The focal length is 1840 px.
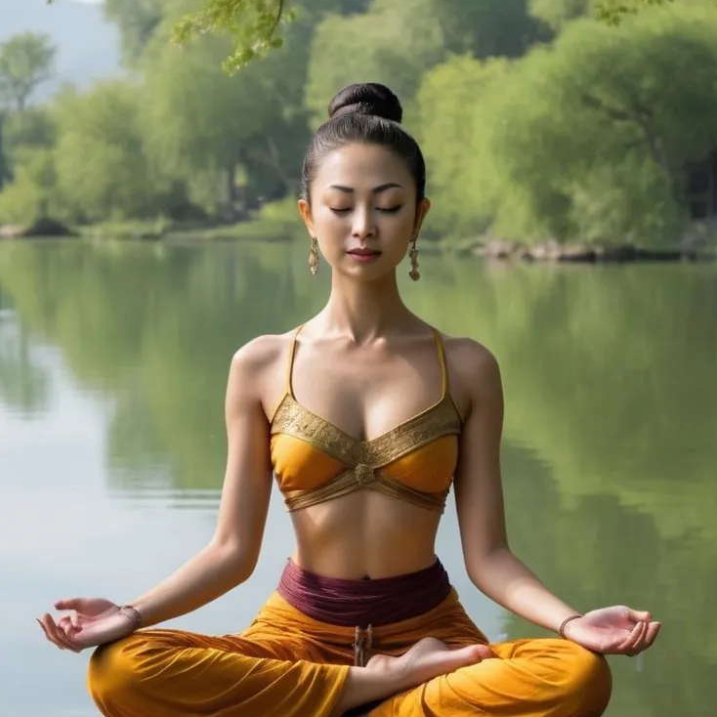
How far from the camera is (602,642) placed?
3676 mm

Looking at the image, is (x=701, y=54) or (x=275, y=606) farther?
(x=701, y=54)

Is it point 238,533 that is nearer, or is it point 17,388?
point 238,533

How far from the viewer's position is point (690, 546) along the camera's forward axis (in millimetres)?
7030

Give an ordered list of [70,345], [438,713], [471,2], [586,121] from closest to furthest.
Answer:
[438,713] < [70,345] < [586,121] < [471,2]

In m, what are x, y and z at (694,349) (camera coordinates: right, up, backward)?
(2.75, 0.08, -15.12)

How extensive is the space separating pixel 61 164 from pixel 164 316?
94.5 feet

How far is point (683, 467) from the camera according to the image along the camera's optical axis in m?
9.04

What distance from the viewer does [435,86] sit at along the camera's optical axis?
38.4m

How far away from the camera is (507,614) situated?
5777 millimetres

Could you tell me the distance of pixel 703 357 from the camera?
570 inches

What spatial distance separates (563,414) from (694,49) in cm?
2307

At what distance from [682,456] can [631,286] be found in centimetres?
1494

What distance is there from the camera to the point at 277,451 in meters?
4.07

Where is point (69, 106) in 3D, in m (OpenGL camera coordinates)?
(-7.56, 6.59, -48.29)

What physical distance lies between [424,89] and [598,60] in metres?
7.21

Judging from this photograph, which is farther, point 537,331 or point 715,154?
point 715,154

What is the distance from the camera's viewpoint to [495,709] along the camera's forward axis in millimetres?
3758

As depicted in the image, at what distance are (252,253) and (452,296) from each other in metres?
14.4

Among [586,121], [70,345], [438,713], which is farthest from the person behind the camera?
[586,121]

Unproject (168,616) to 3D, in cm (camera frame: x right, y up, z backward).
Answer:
(-41, -55, -393)

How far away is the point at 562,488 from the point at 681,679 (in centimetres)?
330

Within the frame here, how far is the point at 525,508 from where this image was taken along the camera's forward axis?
7.85m
